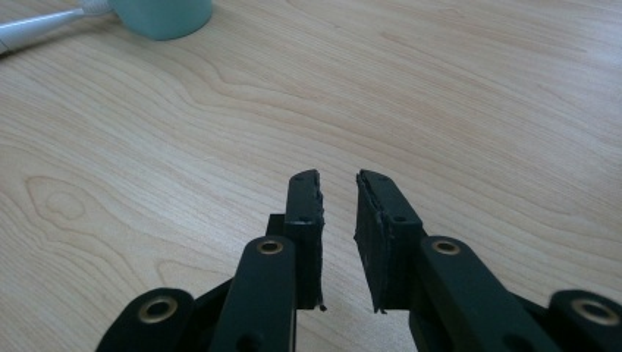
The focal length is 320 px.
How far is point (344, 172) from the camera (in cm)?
17.9
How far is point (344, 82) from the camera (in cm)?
21.9
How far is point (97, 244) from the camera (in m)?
0.156
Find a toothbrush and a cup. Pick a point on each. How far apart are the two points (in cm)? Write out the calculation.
Toothbrush: pixel (19, 31), depth: about 23.2 cm
Cup: pixel (163, 19), depth: about 23.2 cm
Offset across the image: about 10.5 cm
Depth offset = 23.2 - 23.2 = 0.0 cm
Straight-line distance = sqrt(offset across the image^2 + depth offset^2) = sqrt(10.5^2 + 0.0^2) = 10.5 cm
